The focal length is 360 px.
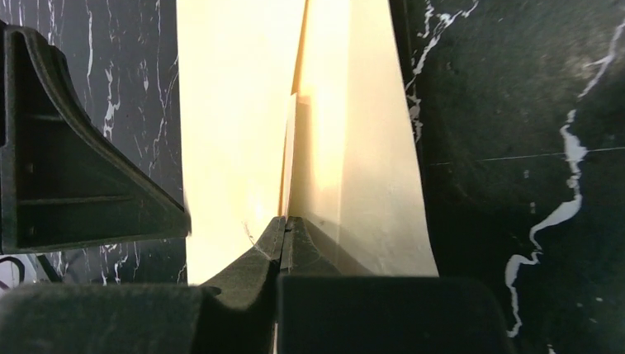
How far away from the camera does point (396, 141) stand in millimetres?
119

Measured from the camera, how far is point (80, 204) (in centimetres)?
17.1

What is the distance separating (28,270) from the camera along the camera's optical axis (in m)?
0.474

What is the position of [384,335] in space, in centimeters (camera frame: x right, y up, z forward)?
(0.6, -1.4, 3.0)

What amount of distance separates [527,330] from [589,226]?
35 millimetres

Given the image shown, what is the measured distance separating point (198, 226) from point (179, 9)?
4.64 inches

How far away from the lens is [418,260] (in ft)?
0.391

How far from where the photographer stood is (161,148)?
0.224 metres

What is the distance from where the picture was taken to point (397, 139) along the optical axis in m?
0.119

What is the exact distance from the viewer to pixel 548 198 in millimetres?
96

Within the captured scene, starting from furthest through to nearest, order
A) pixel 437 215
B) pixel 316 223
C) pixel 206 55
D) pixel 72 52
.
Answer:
pixel 72 52 > pixel 206 55 > pixel 316 223 > pixel 437 215

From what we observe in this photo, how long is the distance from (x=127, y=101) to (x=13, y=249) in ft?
0.413

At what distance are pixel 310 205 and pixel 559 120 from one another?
0.282 ft

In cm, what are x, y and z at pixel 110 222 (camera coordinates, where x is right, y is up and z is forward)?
(-10.3, -2.3, 17.9)

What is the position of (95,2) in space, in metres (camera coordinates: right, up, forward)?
(-0.160, 0.129, 0.260)

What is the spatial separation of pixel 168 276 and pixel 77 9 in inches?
8.87

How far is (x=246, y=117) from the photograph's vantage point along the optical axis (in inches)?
6.44

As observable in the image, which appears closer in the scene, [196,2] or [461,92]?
[461,92]

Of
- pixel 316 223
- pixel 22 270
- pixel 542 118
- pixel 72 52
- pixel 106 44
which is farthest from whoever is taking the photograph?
pixel 22 270

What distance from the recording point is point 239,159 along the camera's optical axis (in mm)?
170

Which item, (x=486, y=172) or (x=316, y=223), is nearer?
(x=486, y=172)

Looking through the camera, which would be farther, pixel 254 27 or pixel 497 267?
pixel 254 27

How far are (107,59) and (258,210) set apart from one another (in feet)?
0.611
